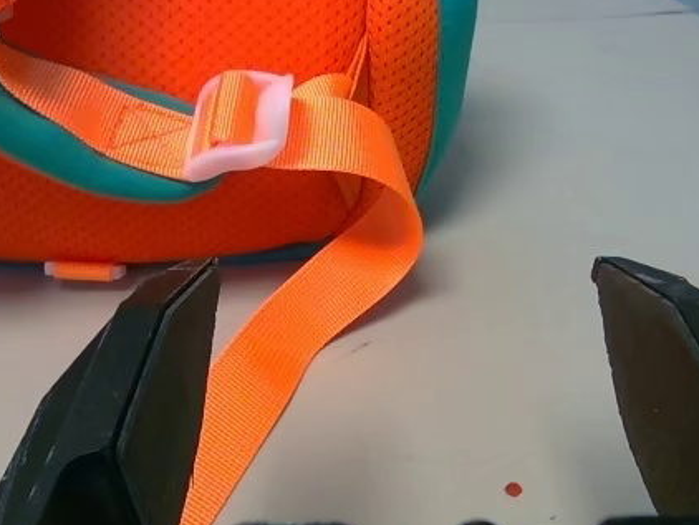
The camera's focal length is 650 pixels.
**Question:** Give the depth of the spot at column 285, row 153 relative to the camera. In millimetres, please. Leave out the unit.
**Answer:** 193

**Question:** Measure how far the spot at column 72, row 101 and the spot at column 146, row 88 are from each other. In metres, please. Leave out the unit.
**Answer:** 0.03

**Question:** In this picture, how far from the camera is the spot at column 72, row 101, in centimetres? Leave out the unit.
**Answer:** 19

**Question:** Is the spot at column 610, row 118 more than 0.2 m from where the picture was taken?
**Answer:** Yes.

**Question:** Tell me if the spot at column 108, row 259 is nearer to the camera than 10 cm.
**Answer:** No.

